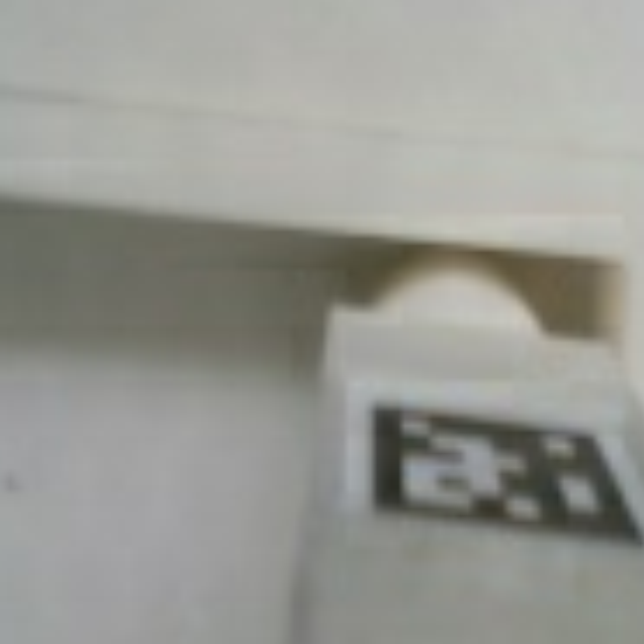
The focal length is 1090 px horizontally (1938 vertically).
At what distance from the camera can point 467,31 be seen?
4.76 inches

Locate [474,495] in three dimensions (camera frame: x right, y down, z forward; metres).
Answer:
(0.011, 0.007, 0.080)

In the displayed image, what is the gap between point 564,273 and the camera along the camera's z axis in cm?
12.5

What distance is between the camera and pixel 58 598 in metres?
0.158

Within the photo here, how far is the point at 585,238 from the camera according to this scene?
0.121 m

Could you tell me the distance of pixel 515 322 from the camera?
0.124m

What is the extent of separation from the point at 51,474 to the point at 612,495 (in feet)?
0.311

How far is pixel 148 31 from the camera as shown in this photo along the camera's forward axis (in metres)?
0.124

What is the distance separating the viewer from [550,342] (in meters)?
0.121

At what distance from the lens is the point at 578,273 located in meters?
0.124

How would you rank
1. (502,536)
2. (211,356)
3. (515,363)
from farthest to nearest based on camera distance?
(211,356) → (515,363) → (502,536)

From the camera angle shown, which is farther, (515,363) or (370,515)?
(515,363)

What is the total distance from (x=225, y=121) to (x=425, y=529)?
5.7 centimetres

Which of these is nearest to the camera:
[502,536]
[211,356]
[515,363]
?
[502,536]

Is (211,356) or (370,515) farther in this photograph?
(211,356)

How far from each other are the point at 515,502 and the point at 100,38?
0.064 meters

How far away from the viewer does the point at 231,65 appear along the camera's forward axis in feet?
0.406

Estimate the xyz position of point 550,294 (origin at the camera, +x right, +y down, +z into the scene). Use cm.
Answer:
(2.7, -0.2, 12.6)

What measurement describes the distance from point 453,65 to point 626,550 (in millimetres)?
53

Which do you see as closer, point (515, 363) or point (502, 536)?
point (502, 536)

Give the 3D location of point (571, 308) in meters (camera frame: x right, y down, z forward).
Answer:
(0.029, -0.001, 0.126)
